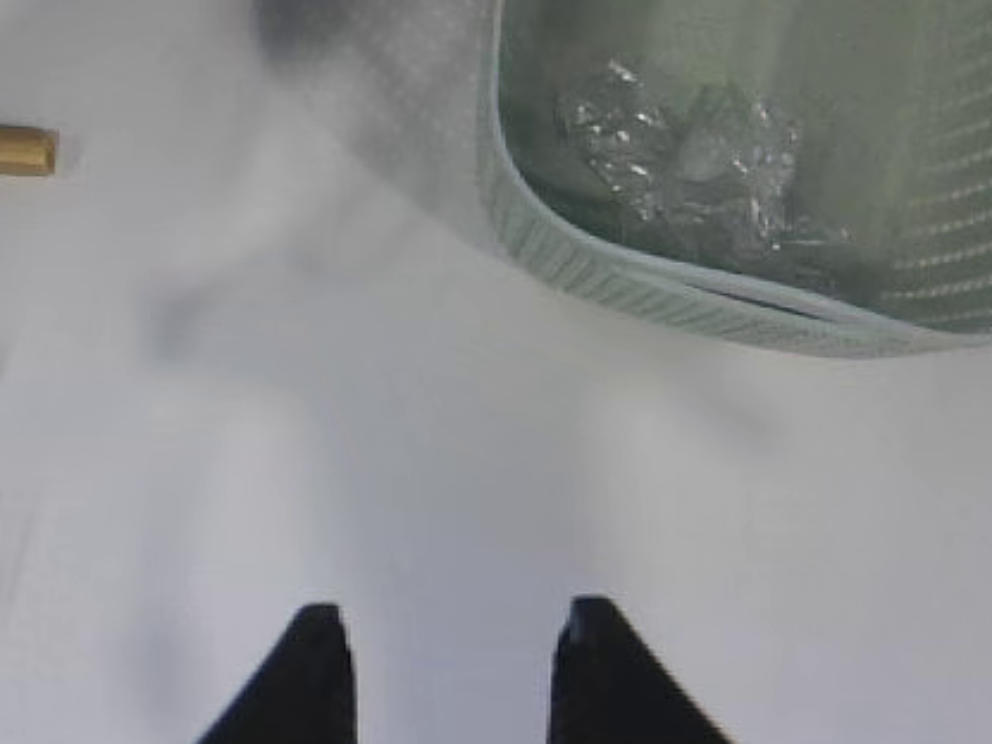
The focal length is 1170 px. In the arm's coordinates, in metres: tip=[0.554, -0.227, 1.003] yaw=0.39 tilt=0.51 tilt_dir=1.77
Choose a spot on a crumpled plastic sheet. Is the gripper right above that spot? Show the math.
Crumpled plastic sheet: at (695, 149)
Going straight down, the gripper lands at: (358, 532)
Error right in the image ≈ 0.090 m
Error up in the image ≈ 0.103 m
Image right, in the arm's axes = (cos(yaw), sin(yaw)) = (cos(0.39), sin(0.39)) = (0.925, 0.380)
Image up, in the arm's axes = (-sin(yaw), cos(yaw)) = (-0.380, 0.925)
Move = error right * image right + error up * image up = 0.090 * (0.925, 0.380) + 0.103 * (-0.380, 0.925) = (0.044, 0.129) m
Target = tip + move = (0.554, -0.227) + (0.044, 0.129) = (0.598, -0.098) m
Length of the move = sqrt(0.044^2 + 0.129^2) = 0.136 m
Lined up (within 0.02 m)? 0.136 >= 0.02, so no
